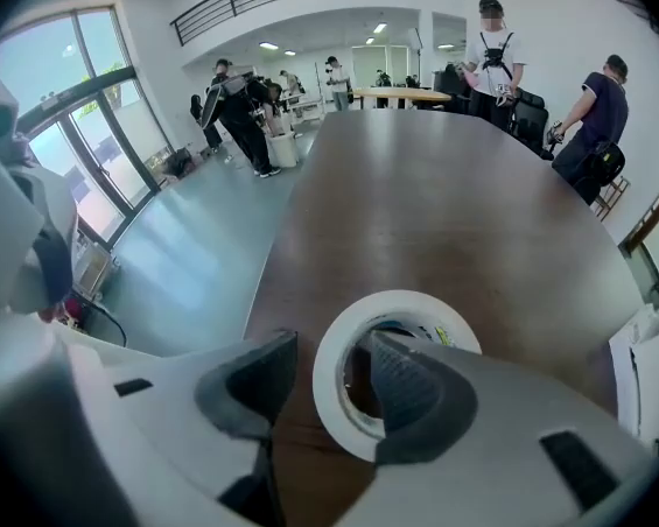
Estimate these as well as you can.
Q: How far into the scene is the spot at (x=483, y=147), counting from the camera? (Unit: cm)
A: About 36.3 centimeters from the camera.
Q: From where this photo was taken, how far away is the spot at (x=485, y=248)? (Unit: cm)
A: Approximately 19.5 centimeters.
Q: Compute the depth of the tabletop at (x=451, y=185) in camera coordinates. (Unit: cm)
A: Maybe 27.3 centimeters.
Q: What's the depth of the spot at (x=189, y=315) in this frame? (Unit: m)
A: 1.220 meters, roughly.
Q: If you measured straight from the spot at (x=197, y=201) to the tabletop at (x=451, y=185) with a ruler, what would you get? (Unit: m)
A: About 3.083 meters.
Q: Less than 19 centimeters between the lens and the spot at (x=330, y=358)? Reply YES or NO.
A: YES
